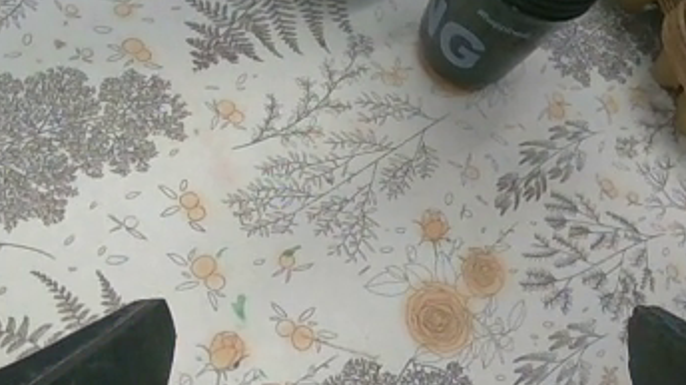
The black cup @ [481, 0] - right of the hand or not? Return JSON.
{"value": true}

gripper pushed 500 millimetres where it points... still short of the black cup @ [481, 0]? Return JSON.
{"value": false}

